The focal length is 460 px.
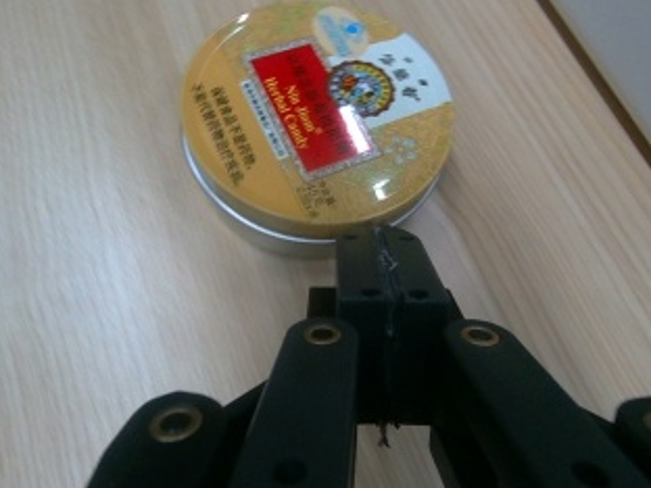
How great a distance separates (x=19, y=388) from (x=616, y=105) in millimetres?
197

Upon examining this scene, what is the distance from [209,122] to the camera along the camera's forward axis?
121 mm

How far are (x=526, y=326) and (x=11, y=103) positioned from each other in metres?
0.16

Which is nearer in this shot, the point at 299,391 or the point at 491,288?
the point at 299,391

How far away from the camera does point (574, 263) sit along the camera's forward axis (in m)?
0.13

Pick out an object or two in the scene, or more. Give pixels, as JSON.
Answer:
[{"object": "round tin", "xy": [318, 119]}]

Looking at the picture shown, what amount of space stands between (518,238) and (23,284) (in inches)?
5.32

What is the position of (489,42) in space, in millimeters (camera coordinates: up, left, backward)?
(72, -58, -160)

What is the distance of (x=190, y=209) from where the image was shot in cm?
12.6

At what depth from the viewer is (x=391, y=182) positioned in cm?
10.9

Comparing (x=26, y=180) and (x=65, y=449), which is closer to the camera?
(x=65, y=449)

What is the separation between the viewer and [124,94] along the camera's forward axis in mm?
138

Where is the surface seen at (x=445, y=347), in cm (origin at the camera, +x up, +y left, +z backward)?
(-1.6, -1.9, -7.2)

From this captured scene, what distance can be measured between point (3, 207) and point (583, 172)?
17.1 cm

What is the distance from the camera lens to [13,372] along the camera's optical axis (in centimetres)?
10.8

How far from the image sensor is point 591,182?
14.3 cm

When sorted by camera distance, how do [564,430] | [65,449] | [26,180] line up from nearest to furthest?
[564,430], [65,449], [26,180]

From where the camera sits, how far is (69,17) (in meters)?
0.15
